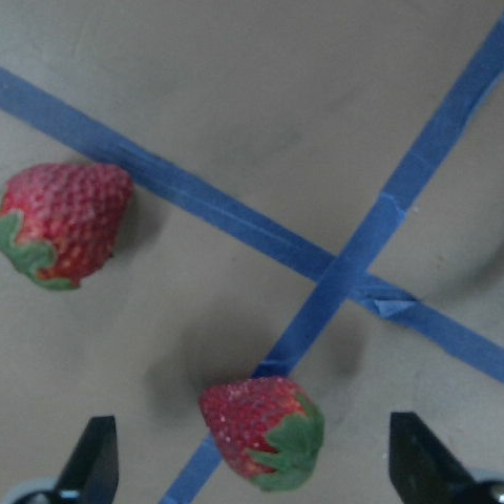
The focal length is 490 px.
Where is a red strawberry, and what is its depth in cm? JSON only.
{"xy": [55, 217], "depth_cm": 11.1}
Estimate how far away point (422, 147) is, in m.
0.131
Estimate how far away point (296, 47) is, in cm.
12.3
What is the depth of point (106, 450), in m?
0.134
